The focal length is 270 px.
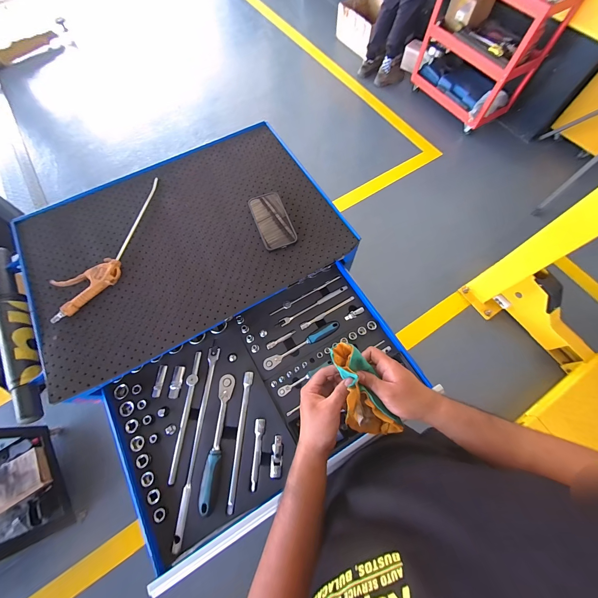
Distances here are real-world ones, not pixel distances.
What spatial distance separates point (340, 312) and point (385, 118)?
91.49 inches

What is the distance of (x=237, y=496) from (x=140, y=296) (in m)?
0.439

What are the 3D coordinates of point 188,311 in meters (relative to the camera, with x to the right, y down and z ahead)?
(-0.227, 0.025, 0.559)

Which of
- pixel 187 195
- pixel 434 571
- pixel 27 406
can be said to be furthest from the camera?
pixel 187 195

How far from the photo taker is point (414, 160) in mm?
2111

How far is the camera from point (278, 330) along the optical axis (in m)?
0.627

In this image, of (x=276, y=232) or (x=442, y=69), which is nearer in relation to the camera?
(x=276, y=232)

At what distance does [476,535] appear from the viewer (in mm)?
227

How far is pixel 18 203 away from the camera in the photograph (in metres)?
2.023

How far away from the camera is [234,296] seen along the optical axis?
57.0 cm

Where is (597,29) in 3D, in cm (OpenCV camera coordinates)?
(174.7, -157.7, 159.7)

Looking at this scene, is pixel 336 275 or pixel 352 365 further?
pixel 336 275

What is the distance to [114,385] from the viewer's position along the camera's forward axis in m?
0.574

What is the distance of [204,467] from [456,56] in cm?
286.8

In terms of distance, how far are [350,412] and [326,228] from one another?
15.86 inches

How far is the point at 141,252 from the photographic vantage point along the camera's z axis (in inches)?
24.24

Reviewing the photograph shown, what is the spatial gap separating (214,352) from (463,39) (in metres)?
2.650

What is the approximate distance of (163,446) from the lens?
1.756 ft

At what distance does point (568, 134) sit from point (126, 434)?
2.977 m

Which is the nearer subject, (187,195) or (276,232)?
(276,232)

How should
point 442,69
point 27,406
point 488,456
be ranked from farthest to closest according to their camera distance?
point 442,69
point 27,406
point 488,456

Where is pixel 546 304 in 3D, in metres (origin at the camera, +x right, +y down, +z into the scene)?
(1.283, 0.029, 1.415)

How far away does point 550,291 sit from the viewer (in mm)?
1375
